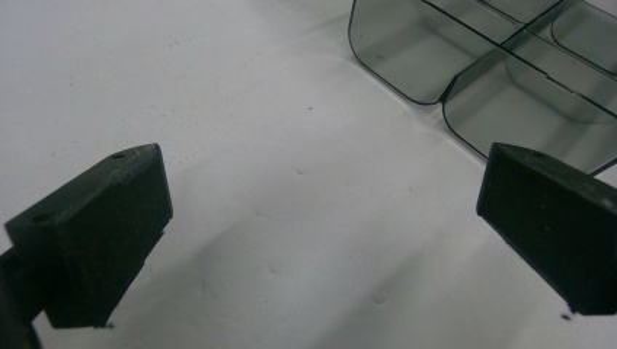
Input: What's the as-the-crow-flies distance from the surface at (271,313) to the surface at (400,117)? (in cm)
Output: 10.3 centimeters
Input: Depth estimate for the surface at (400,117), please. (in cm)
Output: 14.9 centimeters
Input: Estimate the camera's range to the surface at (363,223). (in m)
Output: 0.117 meters
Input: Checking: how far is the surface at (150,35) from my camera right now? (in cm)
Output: 16.0 centimeters
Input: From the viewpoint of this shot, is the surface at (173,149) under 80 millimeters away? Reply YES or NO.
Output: NO
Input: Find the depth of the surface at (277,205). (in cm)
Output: 11.7 centimeters
